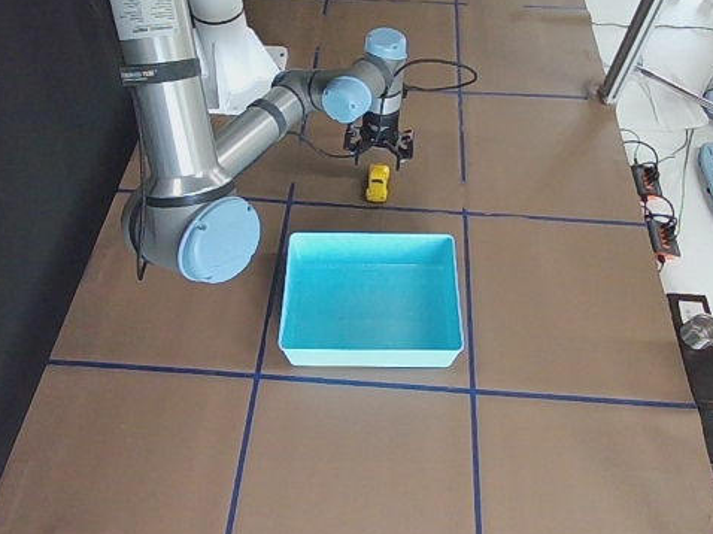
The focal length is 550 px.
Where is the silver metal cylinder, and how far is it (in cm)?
(703, 330), 109.1 cm
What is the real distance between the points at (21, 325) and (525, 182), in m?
1.125
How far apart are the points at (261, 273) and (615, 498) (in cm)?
75.6
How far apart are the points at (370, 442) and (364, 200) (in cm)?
52.6
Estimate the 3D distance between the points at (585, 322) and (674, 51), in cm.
111.6
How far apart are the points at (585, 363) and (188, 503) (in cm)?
74.5
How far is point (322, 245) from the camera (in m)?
1.112
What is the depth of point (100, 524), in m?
0.886
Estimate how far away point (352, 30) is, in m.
1.623
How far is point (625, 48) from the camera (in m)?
1.323
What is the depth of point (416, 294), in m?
1.114
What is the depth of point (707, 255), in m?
1.300
